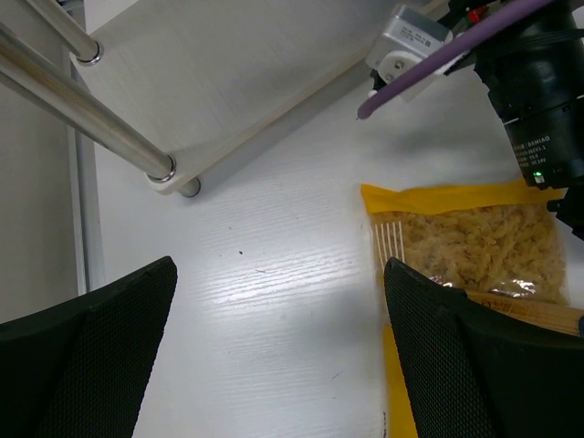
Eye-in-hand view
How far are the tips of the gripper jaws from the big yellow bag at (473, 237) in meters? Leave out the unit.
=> 0.244
